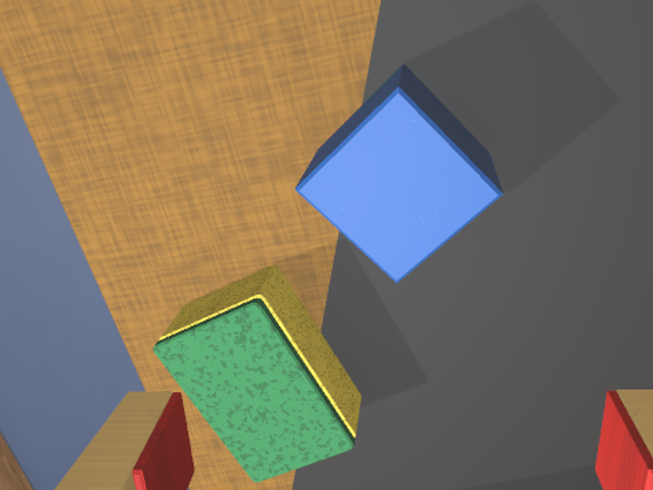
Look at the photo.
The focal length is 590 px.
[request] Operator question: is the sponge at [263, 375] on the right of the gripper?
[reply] no
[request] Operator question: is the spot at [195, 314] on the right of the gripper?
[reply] no
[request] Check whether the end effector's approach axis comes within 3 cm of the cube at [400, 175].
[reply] yes
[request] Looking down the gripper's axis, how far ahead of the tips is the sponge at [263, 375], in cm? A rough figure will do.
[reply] roughly 14 cm
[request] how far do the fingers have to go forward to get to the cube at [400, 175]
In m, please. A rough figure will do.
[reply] roughly 0.12 m
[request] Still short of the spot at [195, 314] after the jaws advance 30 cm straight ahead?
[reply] no
